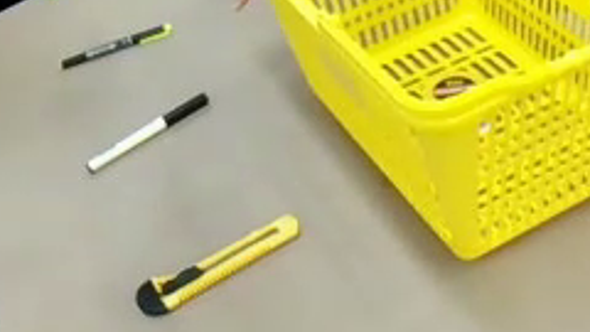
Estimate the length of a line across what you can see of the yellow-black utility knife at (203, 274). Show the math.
Physical size ≈ 14.6 cm
Edges: (139, 307), (299, 226)
Apparent size = sqrt((299 - 139)^2 + (307 - 226)^2) = 179 px
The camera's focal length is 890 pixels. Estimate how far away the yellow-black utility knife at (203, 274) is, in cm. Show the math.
Depth = focal length * physical size / apparent size = 890 * 14.6 / 179 = 72.6 cm
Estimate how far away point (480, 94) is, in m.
0.519
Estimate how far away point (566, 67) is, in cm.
53.1
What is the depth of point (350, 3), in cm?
81.4
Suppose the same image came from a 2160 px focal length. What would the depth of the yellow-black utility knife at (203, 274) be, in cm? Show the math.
Depth = focal length * physical size / apparent size = 2160 * 14.6 / 179 = 176.2 cm
